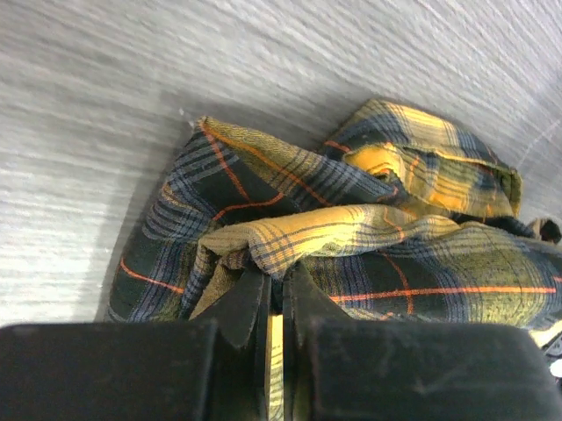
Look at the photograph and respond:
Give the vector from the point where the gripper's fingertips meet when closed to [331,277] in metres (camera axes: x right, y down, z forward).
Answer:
(0.021, 0.006, -0.009)

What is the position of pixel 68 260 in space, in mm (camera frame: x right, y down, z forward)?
(-86, 20, 153)

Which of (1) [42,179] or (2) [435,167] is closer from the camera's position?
(1) [42,179]

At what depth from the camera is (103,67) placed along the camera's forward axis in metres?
0.12

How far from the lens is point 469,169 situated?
218 mm

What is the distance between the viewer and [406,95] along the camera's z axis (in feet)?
0.64

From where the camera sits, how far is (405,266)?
0.16 meters

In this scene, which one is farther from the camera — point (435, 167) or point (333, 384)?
point (435, 167)

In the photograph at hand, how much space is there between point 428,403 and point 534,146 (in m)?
0.32

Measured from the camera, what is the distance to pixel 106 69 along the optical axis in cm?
12.3

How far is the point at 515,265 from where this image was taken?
17.2cm

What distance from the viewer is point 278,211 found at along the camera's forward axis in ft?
0.46

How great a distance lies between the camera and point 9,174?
0.413ft

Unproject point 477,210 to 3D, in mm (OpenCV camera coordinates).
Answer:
(119, 0, 228)

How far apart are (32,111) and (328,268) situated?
11.3 cm

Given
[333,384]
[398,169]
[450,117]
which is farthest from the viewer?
[450,117]

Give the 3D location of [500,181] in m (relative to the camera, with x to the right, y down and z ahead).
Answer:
(0.143, -0.019, 0.245)

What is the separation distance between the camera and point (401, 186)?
6.91 inches

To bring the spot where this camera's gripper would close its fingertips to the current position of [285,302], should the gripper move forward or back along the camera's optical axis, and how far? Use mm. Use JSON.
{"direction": "back", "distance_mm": 57}

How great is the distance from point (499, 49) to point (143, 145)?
7.72 inches

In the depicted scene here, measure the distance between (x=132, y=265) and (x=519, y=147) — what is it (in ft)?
0.91

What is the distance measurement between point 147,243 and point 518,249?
0.552ft

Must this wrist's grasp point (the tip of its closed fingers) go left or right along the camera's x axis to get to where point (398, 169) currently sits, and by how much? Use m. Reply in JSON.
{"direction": "right", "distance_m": 0.056}

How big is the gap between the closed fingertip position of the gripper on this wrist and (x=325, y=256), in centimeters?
2.0

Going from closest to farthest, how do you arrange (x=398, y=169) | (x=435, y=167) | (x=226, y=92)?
(x=226, y=92)
(x=398, y=169)
(x=435, y=167)

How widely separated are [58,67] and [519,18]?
225 millimetres

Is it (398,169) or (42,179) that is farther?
(398,169)
